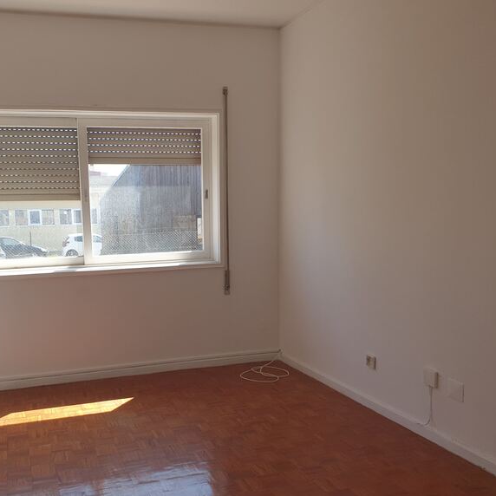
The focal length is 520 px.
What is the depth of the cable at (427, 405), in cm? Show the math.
Endpoints: (429, 386), (427, 425)
Real size ≈ 21.6 cm
Size in the image = √((429 - 427)² + (425 - 386)²) = 39 px
Distance = focal length × real size / size in the image = 520 × 21.6 / 39 = 288.0 cm
